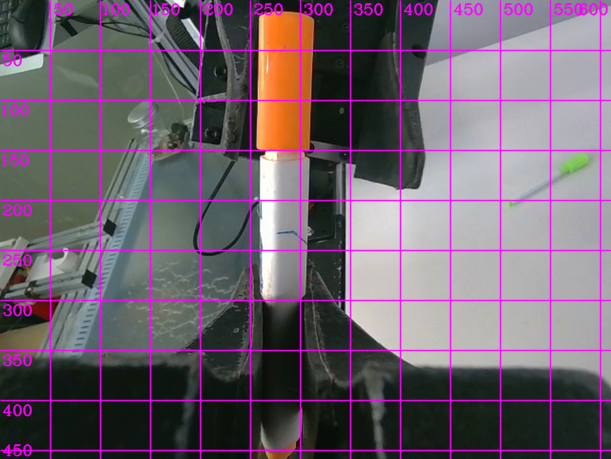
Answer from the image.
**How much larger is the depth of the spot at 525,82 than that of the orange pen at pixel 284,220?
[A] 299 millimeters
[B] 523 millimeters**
[B] 523 millimeters

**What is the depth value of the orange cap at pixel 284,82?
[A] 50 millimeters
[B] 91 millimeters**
[B] 91 millimeters

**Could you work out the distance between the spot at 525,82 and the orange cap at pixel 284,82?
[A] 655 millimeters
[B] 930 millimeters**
[A] 655 millimeters

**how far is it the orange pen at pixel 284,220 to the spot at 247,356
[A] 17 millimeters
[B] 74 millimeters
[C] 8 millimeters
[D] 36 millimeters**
[D] 36 millimeters

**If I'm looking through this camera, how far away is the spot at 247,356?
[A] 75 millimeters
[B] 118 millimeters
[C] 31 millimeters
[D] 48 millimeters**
[A] 75 millimeters

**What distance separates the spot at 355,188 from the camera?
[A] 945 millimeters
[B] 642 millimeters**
[B] 642 millimeters

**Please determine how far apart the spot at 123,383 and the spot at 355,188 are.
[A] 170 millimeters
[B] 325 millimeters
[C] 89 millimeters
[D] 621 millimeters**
[D] 621 millimeters

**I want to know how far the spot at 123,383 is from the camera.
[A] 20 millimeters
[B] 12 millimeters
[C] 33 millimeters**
[C] 33 millimeters

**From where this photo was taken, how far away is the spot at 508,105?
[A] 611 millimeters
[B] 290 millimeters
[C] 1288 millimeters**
[A] 611 millimeters

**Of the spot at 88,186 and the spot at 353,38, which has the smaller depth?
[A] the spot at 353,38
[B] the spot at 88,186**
[A] the spot at 353,38

